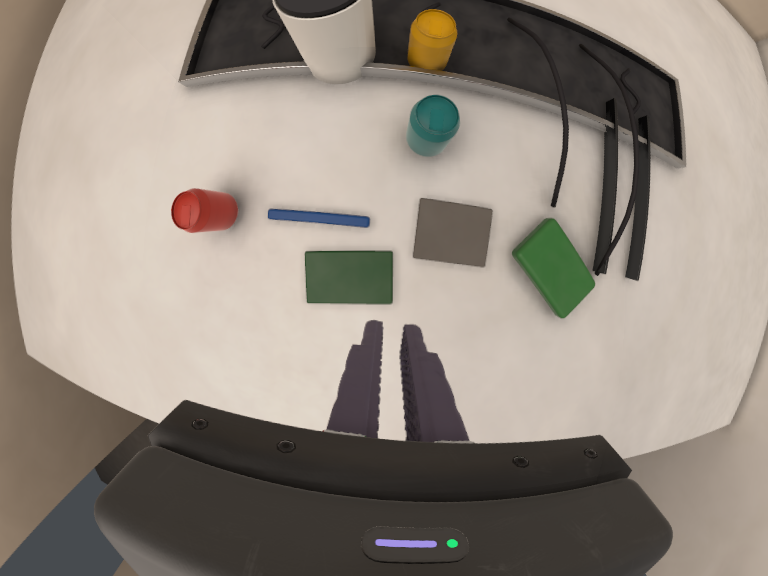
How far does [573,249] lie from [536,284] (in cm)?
7.4

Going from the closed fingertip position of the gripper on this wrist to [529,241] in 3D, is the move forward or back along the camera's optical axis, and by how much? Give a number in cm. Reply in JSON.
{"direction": "forward", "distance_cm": 16.4}

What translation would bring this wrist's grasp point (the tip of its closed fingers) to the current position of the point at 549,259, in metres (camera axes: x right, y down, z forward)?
(0.217, -0.073, 0.165)

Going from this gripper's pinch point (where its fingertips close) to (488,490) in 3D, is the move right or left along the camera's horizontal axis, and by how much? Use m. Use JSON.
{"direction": "right", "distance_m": 0.018}

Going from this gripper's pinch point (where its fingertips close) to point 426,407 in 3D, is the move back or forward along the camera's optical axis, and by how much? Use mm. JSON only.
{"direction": "back", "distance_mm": 99}

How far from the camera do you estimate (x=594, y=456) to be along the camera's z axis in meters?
0.063

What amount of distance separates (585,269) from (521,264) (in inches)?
4.11

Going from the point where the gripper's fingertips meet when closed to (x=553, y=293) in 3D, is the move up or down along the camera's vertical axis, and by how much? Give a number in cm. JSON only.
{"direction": "up", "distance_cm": 2.7}

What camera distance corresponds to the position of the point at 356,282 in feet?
1.324

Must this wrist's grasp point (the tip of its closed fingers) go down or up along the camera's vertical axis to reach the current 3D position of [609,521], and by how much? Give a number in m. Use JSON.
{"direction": "down", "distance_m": 0.016}

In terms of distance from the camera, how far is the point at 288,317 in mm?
421

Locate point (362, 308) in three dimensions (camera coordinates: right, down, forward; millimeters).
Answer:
(-29, 28, 417)

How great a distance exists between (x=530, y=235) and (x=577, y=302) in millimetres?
123

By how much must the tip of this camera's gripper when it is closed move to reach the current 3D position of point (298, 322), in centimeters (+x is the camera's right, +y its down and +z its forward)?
(-12.6, 1.5, 21.7)

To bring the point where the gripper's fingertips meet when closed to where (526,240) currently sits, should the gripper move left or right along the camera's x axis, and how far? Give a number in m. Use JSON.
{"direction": "right", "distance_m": 0.184}

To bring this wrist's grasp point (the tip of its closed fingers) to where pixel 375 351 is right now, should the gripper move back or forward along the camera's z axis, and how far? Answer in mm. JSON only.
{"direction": "back", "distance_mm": 52}

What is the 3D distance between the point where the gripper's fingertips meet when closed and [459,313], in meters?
0.233

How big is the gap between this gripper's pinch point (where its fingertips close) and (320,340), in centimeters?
24.5

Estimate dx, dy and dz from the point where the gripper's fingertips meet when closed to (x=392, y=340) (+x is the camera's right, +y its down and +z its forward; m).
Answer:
(0.007, 0.039, 0.220)

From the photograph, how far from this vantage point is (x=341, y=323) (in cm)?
42.2
